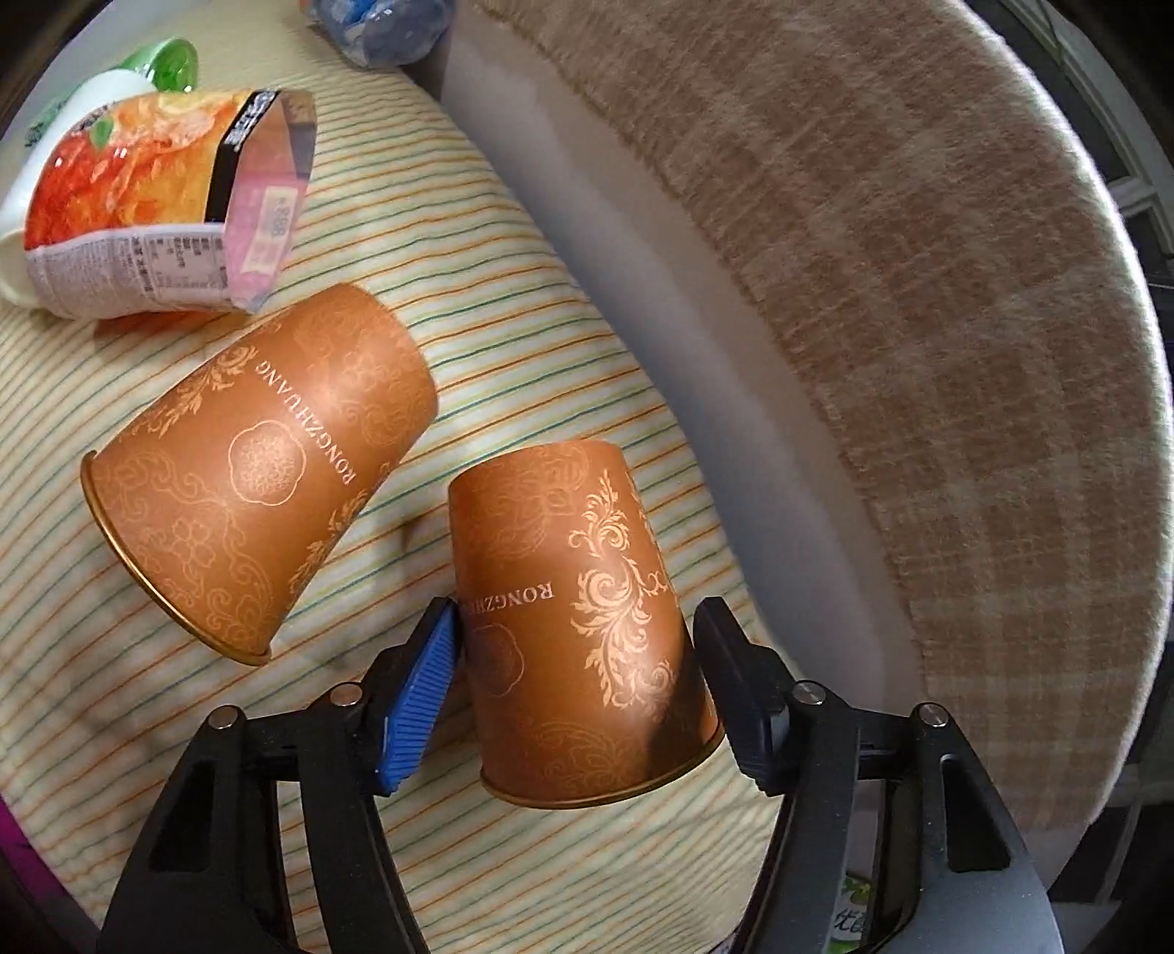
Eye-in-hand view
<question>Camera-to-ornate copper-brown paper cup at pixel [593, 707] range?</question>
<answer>~84 millimetres</answer>
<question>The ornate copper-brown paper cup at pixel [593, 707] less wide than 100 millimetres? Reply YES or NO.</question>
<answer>YES</answer>
